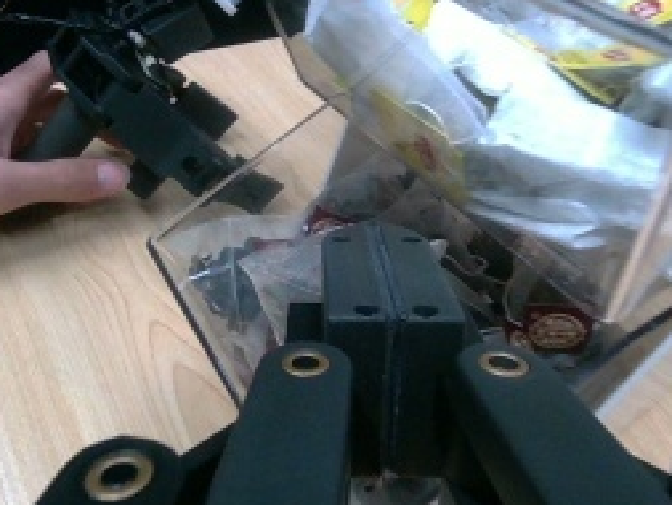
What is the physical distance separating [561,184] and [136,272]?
0.770ft

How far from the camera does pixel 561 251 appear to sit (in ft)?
0.407

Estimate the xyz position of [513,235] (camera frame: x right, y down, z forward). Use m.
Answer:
(0.041, -0.004, 0.136)

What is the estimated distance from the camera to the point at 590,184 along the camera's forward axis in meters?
0.112

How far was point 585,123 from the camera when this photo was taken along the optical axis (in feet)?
0.378

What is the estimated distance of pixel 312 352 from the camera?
0.248ft

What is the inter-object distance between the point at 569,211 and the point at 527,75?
0.030 m

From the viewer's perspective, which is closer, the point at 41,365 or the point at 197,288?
the point at 197,288

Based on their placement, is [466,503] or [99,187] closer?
[466,503]

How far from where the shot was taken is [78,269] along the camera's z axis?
0.292 m

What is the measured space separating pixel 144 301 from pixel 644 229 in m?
0.231

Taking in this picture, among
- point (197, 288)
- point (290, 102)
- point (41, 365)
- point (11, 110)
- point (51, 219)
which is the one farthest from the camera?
point (290, 102)

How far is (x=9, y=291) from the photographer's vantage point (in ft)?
0.903

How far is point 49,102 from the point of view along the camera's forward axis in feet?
1.028

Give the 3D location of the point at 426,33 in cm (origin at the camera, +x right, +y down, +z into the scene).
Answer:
(2.0, -4.8, 12.7)

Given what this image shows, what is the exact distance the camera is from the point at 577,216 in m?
0.118

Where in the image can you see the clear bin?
(282, 179)

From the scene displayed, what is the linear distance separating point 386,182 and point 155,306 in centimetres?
13.5
